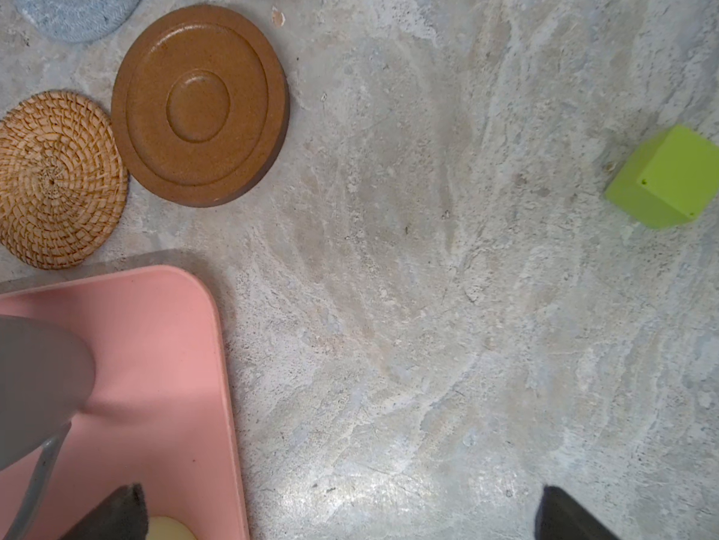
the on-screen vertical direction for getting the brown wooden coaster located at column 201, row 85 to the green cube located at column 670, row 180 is down
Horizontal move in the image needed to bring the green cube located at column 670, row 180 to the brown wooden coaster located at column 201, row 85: left.
